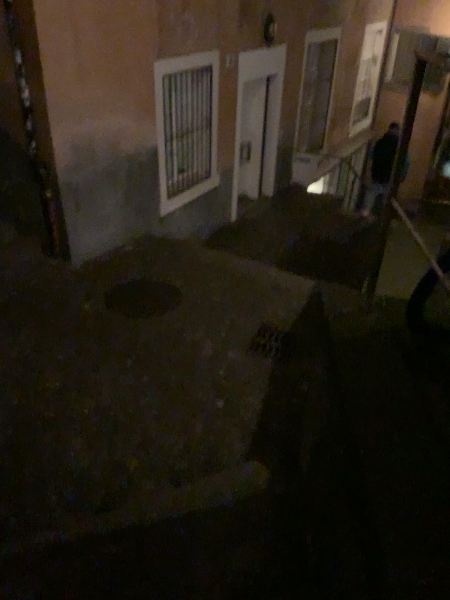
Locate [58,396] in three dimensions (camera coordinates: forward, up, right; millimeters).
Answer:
(3562, -731, -1179)

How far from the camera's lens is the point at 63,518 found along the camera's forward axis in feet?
8.63

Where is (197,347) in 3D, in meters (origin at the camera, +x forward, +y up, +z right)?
(4.18, -0.45, -0.23)

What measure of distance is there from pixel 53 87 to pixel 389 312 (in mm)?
3899

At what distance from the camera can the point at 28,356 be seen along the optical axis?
3.95 m

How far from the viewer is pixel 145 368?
153 inches

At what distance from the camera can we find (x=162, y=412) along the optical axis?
11.4ft

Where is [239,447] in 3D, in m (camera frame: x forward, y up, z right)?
(3.16, -0.97, 0.09)

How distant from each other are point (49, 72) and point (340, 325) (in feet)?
12.6

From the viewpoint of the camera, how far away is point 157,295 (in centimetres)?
492

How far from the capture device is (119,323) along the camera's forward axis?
4418mm

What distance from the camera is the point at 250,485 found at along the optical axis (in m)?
2.64

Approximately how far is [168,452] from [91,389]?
86cm

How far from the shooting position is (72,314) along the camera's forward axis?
14.8ft

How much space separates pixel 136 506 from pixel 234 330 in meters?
2.01

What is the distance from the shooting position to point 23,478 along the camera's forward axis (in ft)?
9.59
